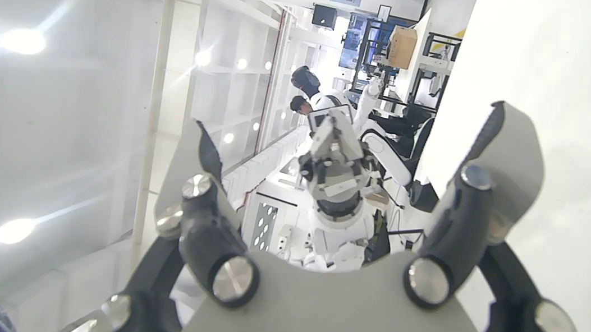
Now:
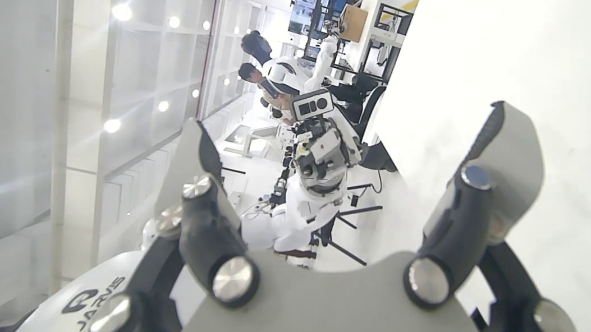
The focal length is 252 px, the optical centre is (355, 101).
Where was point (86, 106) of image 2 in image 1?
[168, 138]
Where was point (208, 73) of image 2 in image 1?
[267, 107]
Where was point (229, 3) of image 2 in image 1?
[288, 45]
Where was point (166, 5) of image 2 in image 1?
[237, 50]
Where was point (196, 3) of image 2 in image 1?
[260, 47]
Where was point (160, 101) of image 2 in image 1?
[226, 133]
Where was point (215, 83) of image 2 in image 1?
[273, 116]
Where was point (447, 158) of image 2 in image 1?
hidden
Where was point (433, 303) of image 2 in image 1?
on the gripper
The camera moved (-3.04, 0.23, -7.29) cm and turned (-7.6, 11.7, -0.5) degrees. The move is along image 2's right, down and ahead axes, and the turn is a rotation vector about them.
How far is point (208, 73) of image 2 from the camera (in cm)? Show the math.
Match in image 1: (267, 107)
Lens distortion: small
With the camera's turn undone = (267, 107) rotated by (7.6, -11.7, 0.5) degrees = (203, 71)
Shift in x = 203 - 208 = -5 px, too small to triangulate
Depth ≈ 475.4 cm
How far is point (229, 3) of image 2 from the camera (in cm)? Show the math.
Match in image 1: (288, 45)
Lens distortion: small
With the camera's turn undone = (288, 45) rotated by (7.6, -11.7, 0.5) degrees = (225, 1)
Shift in x = 225 - 229 = -4 px, too small to triangulate
Depth ≈ 469.6 cm
